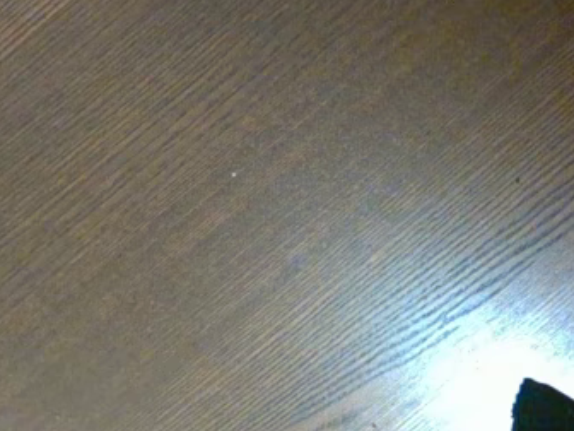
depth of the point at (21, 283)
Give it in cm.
27.7 cm or so.
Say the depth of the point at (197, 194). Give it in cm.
About 29.6 cm from the camera.
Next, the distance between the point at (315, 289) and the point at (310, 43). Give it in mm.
Around 134 mm, point to point.
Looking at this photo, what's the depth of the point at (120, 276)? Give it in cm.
Estimated at 28.8 cm.
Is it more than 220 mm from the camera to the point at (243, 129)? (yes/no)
Yes.
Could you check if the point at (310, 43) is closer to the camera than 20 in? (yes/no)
Yes.
